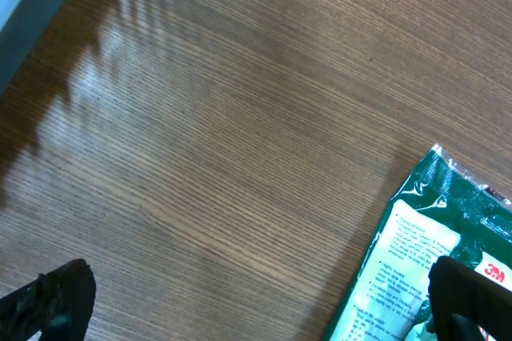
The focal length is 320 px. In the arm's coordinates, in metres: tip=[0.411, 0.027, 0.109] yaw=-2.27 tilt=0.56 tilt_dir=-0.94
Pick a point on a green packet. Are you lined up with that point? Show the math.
Green packet: at (450, 217)
Where the gripper would land: (234, 229)
Offset right in the image ≈ 0.153 m
Offset up in the image ≈ 0.007 m
Image right, in the arm's axes = (cos(yaw), sin(yaw)) = (cos(-2.27), sin(-2.27)) = (-0.644, -0.765)
Image up, in the arm's axes = (-sin(yaw), cos(yaw)) = (0.765, -0.644)
Move = offset right * image right + offset up * image up = 0.153 * (-0.644, -0.765) + 0.007 * (0.765, -0.644) = (-0.093, -0.122) m
Goal = tip + move = (0.411, 0.027) + (-0.093, -0.122) = (0.318, -0.095) m
Distance to move = sqrt((-0.093)^2 + (-0.122)^2) = 0.153 m
Lined up (within 0.02 m)? 0.153 >= 0.02, so no
